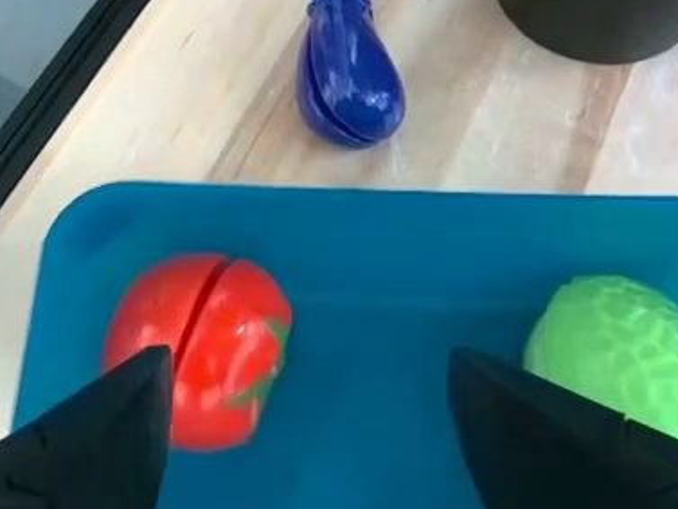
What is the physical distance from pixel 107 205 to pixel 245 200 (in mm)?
35

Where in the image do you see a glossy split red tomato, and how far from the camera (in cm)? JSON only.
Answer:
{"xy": [198, 346], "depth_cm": 13.8}

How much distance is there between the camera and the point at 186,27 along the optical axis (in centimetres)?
23.7

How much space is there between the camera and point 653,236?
0.516 feet

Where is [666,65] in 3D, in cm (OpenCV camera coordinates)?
(12.3, -7.2, 24.1)

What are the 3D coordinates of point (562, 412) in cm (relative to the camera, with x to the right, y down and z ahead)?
(2.9, 2.1, 8.2)

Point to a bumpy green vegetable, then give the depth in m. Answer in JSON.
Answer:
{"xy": [639, 367], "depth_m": 0.148}

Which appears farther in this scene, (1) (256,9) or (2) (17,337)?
(1) (256,9)

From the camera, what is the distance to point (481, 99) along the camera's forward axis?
0.231 m

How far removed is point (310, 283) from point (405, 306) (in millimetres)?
33

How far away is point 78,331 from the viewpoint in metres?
0.140

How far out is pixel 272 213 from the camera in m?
0.145

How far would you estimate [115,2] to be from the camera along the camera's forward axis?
0.240m

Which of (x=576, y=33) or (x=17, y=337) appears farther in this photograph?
(x=576, y=33)

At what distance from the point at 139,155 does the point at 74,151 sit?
2.5 cm

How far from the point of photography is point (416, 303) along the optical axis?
0.198m

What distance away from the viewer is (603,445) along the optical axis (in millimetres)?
72
